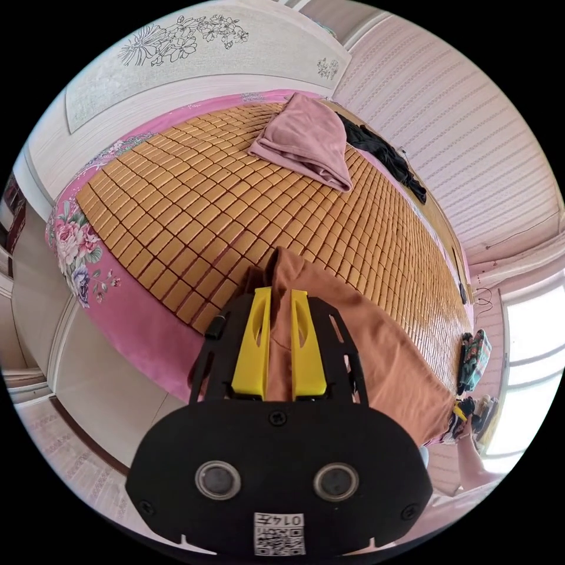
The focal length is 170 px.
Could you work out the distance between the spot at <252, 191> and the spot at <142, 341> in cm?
28.3 centimetres
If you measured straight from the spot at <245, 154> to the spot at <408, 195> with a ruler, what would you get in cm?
81.4 centimetres
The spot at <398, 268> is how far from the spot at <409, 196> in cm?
58.7 centimetres
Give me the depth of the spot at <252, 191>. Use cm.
25.6 centimetres
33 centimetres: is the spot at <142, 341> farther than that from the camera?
no
